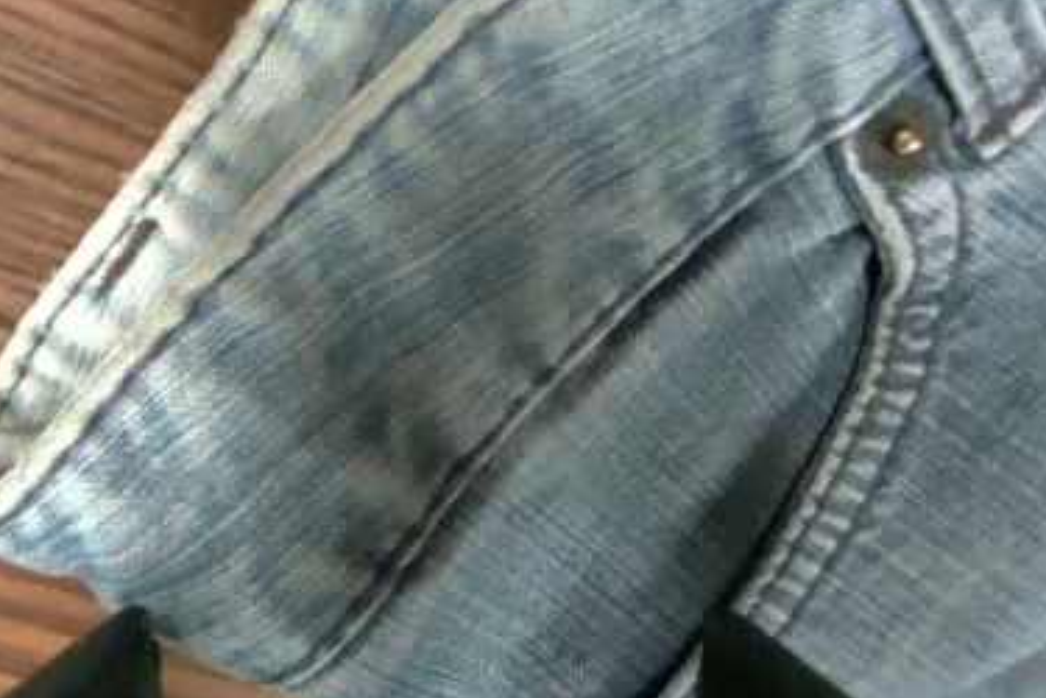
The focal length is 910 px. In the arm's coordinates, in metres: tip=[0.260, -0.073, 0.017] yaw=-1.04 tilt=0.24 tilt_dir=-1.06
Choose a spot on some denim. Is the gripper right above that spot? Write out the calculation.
Denim: pixel (536, 353)
Spot straight below the gripper: (403, 579)
Gap right in the image ≈ 0.016 m
Gap up in the image ≈ 0.027 m
Image right, in the arm's axes = (cos(yaw), sin(yaw)) = (cos(-1.04), sin(-1.04)) = (0.506, -0.862)
Image up, in the arm's axes = (-sin(yaw), cos(yaw)) = (0.862, 0.506)
Move = gap right × image right + gap up × image up = 0.016 × (0.506, -0.862) + 0.027 × (0.862, 0.506) = (0.031, 0.000) m
New position = tip + move = (0.260, -0.073) + (0.031, 0.000) = (0.291, -0.073) m
Distance to move = √(0.031² + 0.000²) = 0.031 m
Lined up (within 0.02 m)? 0.031 ≥ 0.02, so no
